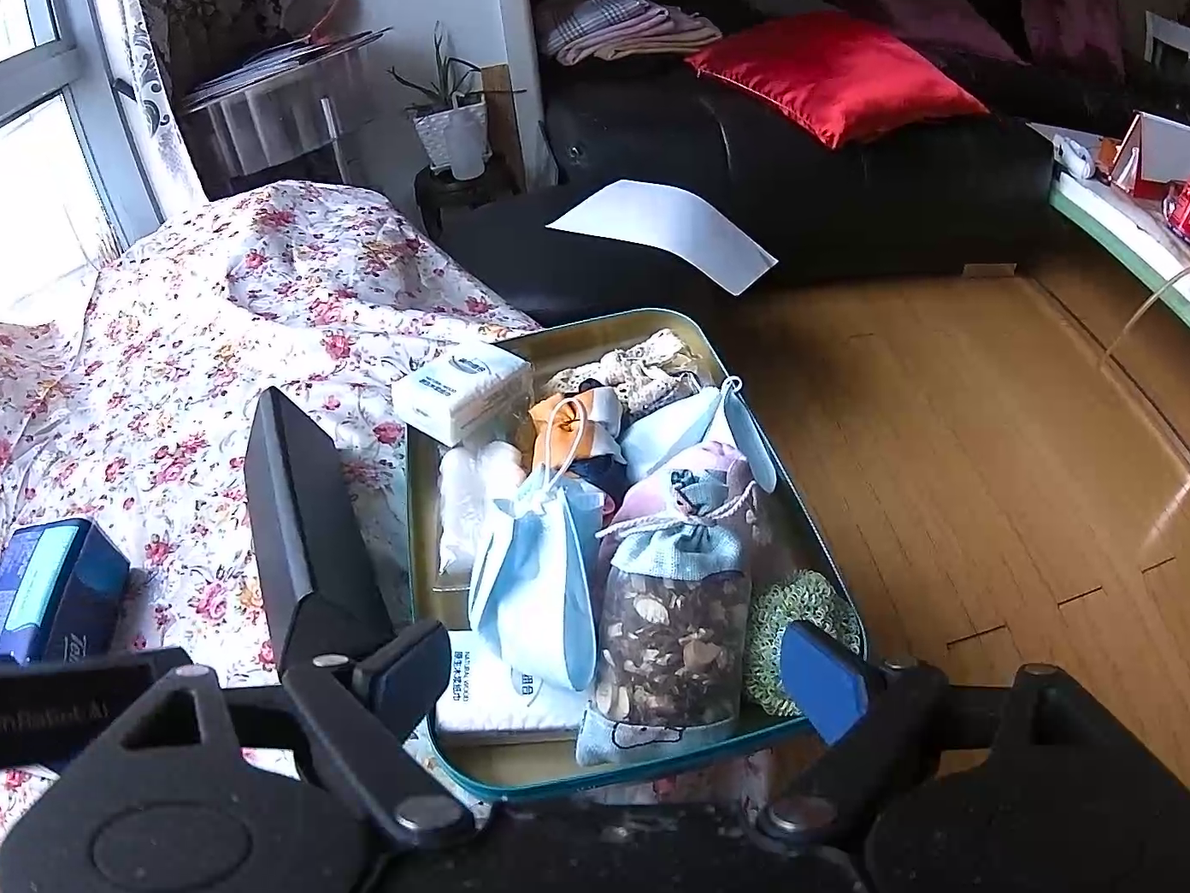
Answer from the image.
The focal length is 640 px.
(1) Give me the depth of the red cushion. Report lengths in mm.
Solution: 866 millimetres
(2) Can you estimate how long the white tissue pack is, in mm?
Solution: 79 millimetres
(3) Which sits in front relative to the camera, the white tissue pack or the black wedge-shaped box?
Solution: The black wedge-shaped box
(4) Distance from the teal-rimmed tray @ (790,529) to the white tissue pack @ (463,394), in mm?
Solution: 193 millimetres
(5) hey which is further back, the black sofa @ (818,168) or the teal-rimmed tray
Solution: The black sofa
